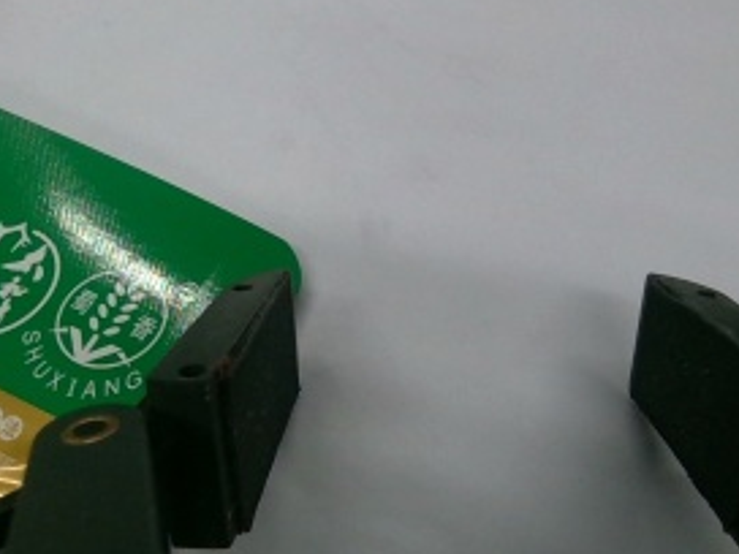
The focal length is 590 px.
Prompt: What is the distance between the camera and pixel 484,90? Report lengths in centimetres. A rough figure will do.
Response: approx. 14 cm

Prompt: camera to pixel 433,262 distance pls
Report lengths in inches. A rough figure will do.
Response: approx. 5 in

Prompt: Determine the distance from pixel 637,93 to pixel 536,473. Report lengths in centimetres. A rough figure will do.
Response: approx. 10 cm

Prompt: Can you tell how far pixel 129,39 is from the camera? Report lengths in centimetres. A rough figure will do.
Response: approx. 15 cm

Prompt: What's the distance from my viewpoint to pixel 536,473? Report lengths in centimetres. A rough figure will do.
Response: approx. 10 cm

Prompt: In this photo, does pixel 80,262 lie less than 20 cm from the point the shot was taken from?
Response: yes

